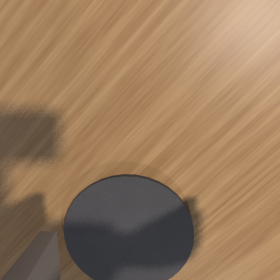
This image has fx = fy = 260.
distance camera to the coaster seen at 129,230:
0.184 m
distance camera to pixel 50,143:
0.176 m
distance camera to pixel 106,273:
0.195 m
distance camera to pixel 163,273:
0.192 m
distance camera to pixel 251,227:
0.182 m
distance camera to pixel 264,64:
0.153 m
